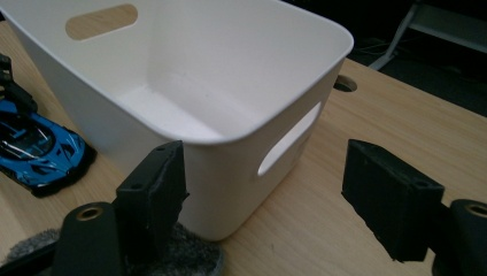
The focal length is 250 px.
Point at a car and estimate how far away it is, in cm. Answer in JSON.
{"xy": [47, 155], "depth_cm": 24.8}
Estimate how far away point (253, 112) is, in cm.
33.8
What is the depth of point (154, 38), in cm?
34.4
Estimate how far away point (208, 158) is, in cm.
10.9
